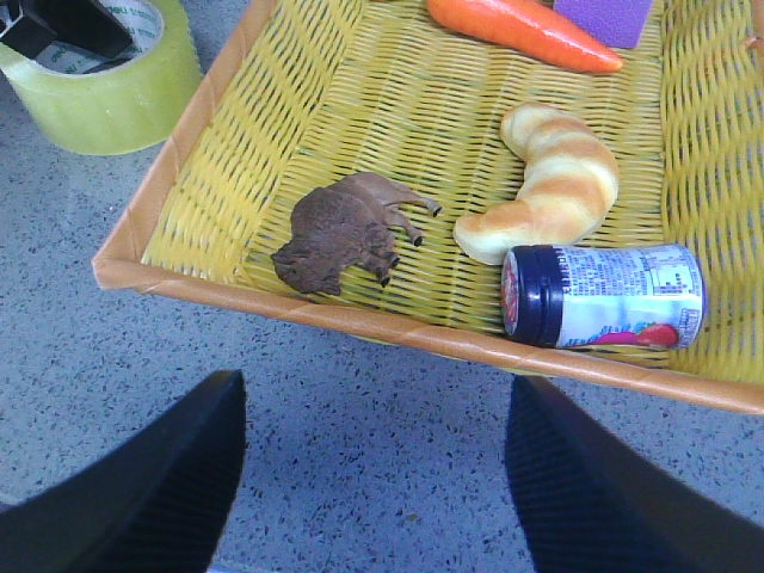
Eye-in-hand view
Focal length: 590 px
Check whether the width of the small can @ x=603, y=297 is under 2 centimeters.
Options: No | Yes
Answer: No
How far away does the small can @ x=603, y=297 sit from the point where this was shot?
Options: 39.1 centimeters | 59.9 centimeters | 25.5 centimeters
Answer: 25.5 centimeters
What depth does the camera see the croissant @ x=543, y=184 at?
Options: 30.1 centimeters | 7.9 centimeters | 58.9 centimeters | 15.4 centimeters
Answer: 30.1 centimeters
